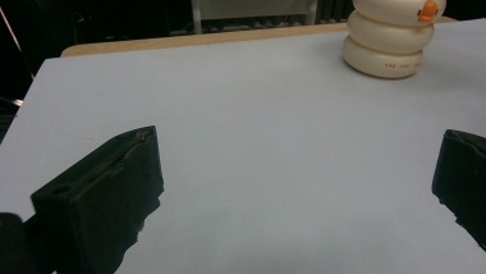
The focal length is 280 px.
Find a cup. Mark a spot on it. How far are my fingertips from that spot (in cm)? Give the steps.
Where the fingertips would meet: at (294, 146), depth ≈ 11.4 cm
Cup: at (391, 18), depth ≈ 29.9 cm
Ahead = object depth − fingertip depth = 29.9 − 11.4 = 18.5 cm
Right of the fingertips ≈ 12.1 cm
Down from the fingertips ≈ -12.6 cm
Distance = √(ahead² + right² + down²) = √(18.5² + 12.1² + (-12.6)²) = 25.4 cm
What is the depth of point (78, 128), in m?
0.240
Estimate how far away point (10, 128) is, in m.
0.236
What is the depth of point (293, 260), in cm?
16.0
